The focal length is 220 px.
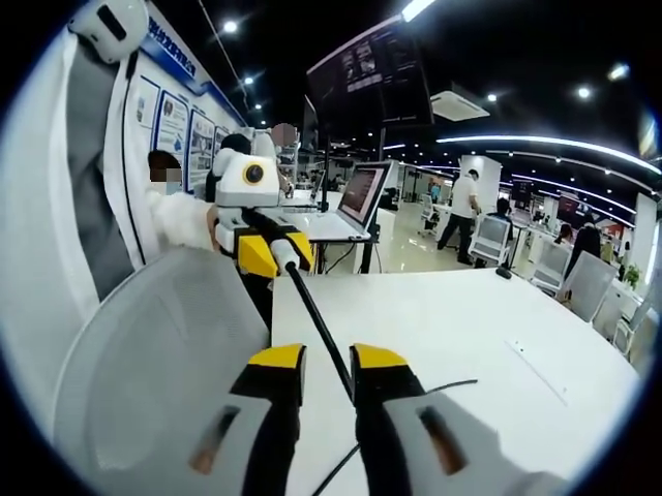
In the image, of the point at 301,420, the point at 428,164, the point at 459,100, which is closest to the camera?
the point at 301,420

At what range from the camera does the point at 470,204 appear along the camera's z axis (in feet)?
9.842

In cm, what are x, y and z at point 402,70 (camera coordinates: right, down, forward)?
(19.1, -47.7, 41.1)

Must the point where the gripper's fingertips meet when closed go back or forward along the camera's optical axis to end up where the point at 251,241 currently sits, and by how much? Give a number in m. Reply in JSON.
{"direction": "forward", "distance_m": 0.051}

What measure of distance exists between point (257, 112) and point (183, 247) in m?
4.847

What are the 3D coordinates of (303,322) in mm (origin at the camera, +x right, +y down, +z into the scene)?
(-63, 170, 480)

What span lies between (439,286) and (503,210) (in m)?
2.538

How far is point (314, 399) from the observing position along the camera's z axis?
0.945 feet

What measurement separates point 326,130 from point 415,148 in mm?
5345

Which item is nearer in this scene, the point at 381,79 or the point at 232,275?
the point at 232,275

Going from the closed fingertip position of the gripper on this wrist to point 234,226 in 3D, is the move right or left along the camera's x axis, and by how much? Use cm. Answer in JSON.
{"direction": "left", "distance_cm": 9.7}

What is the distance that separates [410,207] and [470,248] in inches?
132.53

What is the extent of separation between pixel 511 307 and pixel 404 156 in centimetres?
570.6

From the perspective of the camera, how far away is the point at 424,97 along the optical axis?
41.6cm

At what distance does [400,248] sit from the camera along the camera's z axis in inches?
142.69

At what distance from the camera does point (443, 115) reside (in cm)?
281.1

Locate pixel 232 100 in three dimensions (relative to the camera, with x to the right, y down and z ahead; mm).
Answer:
(-1674, -2519, 2778)

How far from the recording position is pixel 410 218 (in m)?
5.221

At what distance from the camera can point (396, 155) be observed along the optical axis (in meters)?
5.421

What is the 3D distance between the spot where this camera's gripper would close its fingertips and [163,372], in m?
0.196

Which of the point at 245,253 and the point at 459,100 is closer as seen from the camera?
the point at 245,253

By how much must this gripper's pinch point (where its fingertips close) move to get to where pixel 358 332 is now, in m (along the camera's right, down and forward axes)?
(0.058, 0.126, 0.341)

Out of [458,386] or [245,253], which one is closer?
[245,253]

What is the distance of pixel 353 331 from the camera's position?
0.468 m

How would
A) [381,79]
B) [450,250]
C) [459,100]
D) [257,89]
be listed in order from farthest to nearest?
[450,250], [257,89], [459,100], [381,79]

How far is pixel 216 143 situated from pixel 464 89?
3.657 metres

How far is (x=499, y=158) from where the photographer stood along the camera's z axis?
14.777 ft
